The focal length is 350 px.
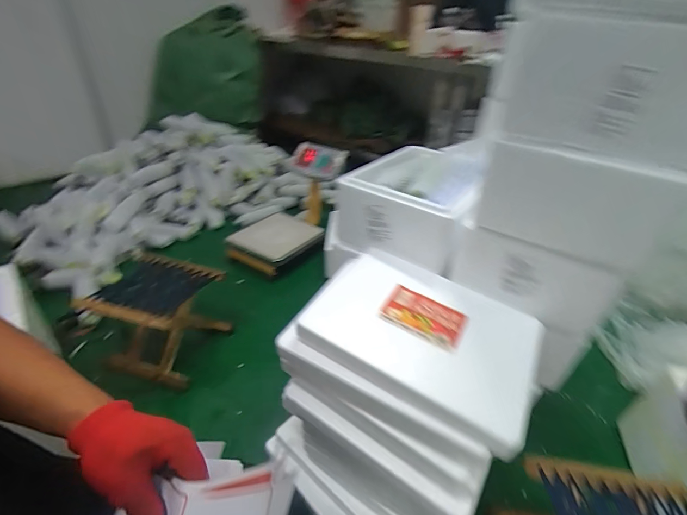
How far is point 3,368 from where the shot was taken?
0.34 m

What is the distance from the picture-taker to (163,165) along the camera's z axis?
169.1 centimetres

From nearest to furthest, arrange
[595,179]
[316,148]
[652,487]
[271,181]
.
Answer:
[595,179] → [652,487] → [316,148] → [271,181]

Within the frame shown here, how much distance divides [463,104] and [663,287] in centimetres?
140.8

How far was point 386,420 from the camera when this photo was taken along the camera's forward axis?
0.51 meters

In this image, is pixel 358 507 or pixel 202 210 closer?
pixel 358 507

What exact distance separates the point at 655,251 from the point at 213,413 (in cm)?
98.1

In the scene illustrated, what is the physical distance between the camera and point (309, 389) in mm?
599

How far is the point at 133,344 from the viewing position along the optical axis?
3.449 ft

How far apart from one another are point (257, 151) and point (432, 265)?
1532 millimetres

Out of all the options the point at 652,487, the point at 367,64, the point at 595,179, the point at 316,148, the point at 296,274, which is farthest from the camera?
the point at 367,64

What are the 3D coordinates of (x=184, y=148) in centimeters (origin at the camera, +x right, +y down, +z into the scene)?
(-78.0, -53.4, 174.6)

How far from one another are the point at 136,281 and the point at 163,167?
90.4 cm

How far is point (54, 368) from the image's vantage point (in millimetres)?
359

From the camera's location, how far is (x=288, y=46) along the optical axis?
235.2cm

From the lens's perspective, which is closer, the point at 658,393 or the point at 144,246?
the point at 658,393

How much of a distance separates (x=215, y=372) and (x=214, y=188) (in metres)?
1.03

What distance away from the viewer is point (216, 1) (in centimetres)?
206.0

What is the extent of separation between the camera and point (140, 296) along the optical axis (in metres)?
0.94

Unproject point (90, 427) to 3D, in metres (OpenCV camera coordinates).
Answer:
(-0.232, 0.157, 0.326)

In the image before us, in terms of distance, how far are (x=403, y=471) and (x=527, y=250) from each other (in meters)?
0.40

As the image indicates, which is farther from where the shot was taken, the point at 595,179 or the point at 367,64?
the point at 367,64

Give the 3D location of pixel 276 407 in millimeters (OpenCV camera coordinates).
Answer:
(-176, 400, 922)
